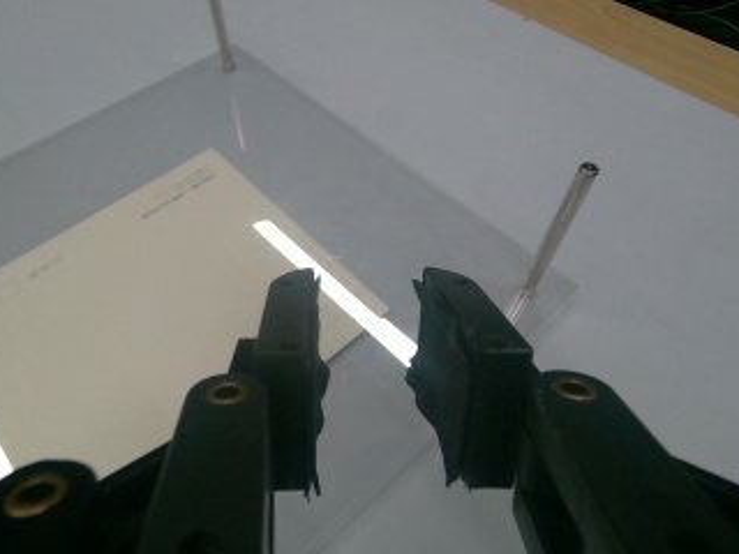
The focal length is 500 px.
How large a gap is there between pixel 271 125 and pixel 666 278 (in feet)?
0.671

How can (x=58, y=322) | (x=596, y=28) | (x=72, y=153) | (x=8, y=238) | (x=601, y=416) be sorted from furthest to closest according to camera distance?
(x=596, y=28), (x=72, y=153), (x=8, y=238), (x=58, y=322), (x=601, y=416)

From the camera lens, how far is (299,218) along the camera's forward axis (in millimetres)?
237

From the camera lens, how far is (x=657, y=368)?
0.205m

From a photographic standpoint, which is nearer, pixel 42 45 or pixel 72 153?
pixel 72 153

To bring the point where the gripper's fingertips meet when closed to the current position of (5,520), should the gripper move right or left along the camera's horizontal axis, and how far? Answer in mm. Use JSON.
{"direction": "left", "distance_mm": 37}

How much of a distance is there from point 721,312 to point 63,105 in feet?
1.136

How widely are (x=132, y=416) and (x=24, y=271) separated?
0.302 ft

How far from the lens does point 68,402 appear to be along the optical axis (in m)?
0.181

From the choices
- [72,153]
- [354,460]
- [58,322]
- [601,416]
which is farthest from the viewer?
[72,153]

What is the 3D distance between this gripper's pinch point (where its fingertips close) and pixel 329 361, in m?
0.090

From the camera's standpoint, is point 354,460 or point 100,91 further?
point 100,91

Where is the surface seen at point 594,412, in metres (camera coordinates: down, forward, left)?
(0.018, 0.068, -0.029)

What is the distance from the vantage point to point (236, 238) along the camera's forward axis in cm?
22.8

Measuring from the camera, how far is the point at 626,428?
65mm

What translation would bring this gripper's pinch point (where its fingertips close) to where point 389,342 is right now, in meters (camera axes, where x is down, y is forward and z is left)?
(0.020, 0.091, -0.009)

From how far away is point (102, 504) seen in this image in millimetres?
58

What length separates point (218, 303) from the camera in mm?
208

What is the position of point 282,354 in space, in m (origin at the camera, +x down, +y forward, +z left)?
(0.012, 0.074, 0.013)

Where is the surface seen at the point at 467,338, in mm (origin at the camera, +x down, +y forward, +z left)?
(9, 79, -15)

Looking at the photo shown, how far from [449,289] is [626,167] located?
0.705 ft

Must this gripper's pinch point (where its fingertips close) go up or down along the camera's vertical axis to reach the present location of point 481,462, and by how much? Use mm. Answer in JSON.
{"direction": "down", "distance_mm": 22}

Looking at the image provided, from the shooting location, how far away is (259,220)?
0.767 feet

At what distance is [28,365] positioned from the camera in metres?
0.188

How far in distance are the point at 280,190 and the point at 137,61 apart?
0.146 m

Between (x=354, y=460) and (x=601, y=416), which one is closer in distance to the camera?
(x=601, y=416)

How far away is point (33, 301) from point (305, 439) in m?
0.186
